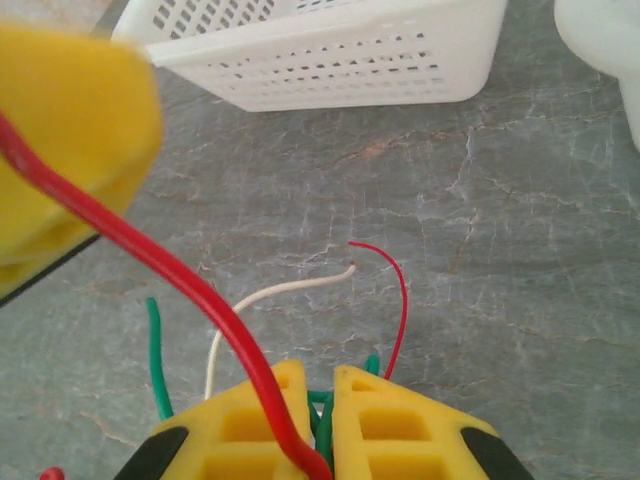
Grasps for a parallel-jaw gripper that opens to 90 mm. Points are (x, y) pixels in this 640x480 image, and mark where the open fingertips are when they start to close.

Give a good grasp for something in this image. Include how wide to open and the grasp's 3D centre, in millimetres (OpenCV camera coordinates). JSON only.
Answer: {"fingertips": [[172, 375], [205, 317]], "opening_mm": 25, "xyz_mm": [-52, 42, 151]}

